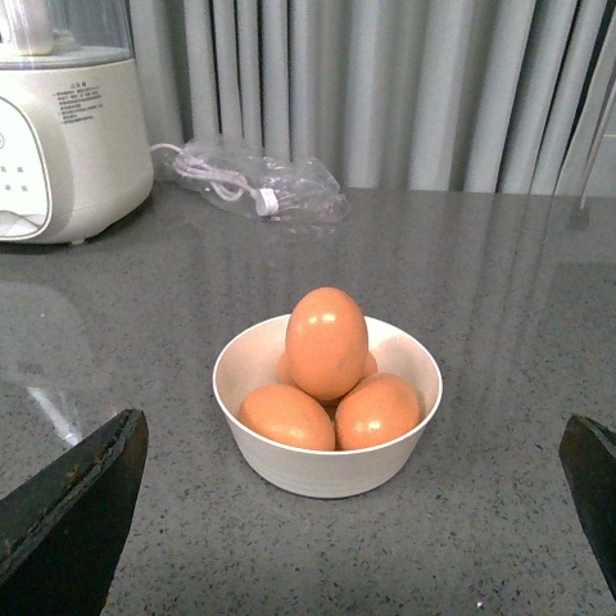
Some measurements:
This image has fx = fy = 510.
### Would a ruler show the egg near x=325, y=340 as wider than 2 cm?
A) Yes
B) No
A

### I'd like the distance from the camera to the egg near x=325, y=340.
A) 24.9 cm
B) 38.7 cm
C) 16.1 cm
A

